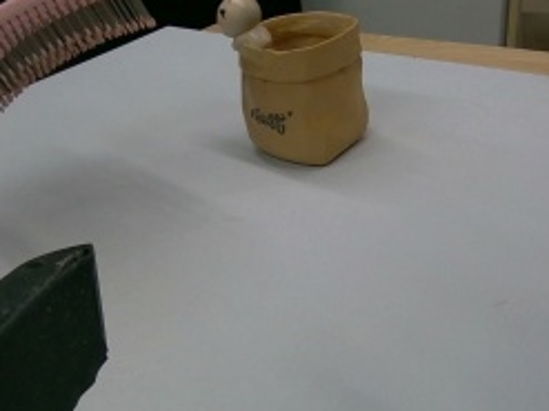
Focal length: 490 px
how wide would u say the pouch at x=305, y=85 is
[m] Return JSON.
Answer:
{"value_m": 0.074}
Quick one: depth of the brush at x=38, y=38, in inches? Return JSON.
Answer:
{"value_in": 10.0}
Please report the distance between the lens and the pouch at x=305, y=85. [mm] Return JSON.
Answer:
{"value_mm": 279}
